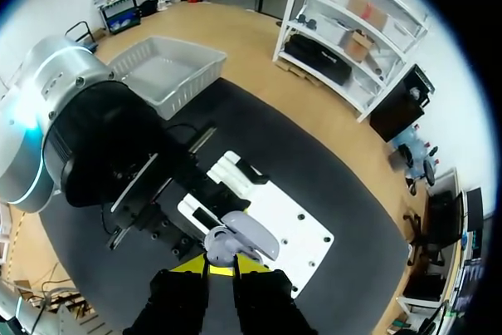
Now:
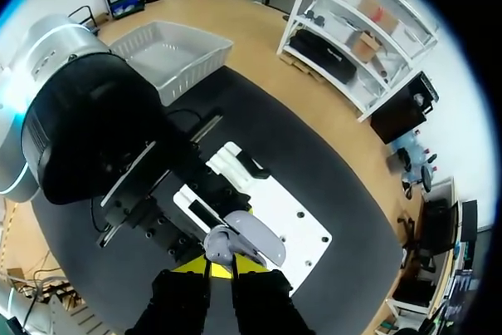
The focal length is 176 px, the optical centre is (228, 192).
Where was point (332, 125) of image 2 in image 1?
[331, 128]
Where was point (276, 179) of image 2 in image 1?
[275, 184]
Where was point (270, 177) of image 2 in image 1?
[269, 182]
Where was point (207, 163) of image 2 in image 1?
[208, 172]
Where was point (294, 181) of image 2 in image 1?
[293, 185]
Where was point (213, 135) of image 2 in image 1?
[212, 146]
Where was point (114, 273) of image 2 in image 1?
[123, 280]
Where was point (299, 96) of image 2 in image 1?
[297, 102]
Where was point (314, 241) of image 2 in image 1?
[316, 242]
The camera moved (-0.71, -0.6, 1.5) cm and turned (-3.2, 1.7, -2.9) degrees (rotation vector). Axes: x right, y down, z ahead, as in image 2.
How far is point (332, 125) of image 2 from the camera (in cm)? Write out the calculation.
In image 1: (331, 128)
Lens distortion: too large to triangulate
Depth ≈ 128.4 cm
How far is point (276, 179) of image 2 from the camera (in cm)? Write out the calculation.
In image 1: (275, 184)
Lens distortion: small
Corrected for the turn = (275, 184) rotated by (3.2, -1.7, 2.9) degrees = (270, 176)
Disparity in x = 270 − 276 = -6 px, too small to triangulate
Depth ≈ 33.6 cm
